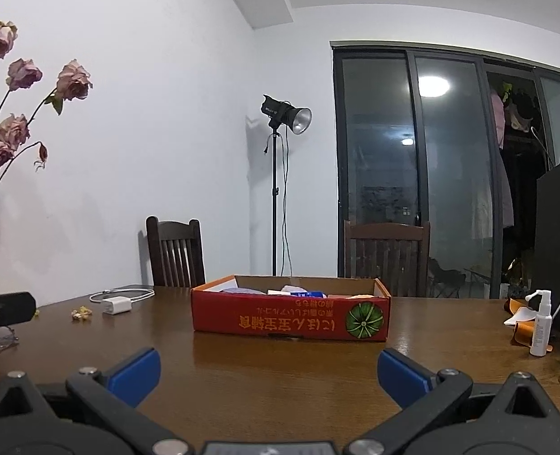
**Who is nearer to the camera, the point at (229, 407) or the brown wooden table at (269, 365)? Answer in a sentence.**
In the depth comparison of the point at (229, 407) and the brown wooden table at (269, 365), the closer one is the point at (229, 407).

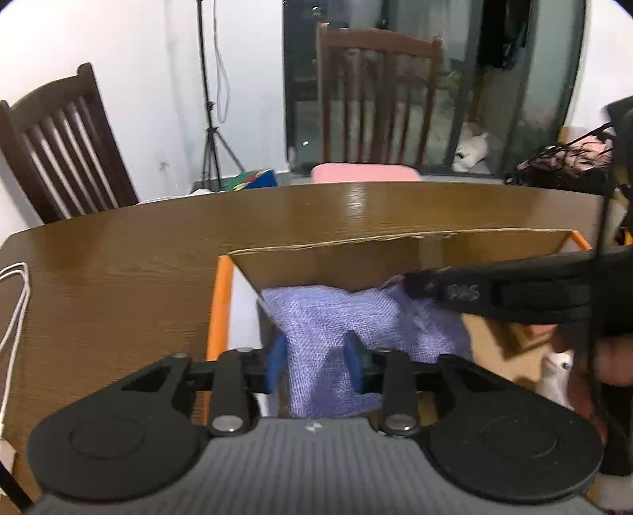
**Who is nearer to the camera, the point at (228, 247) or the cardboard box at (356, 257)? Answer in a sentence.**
In the depth comparison of the point at (228, 247) and the cardboard box at (356, 257), the closer one is the cardboard box at (356, 257).

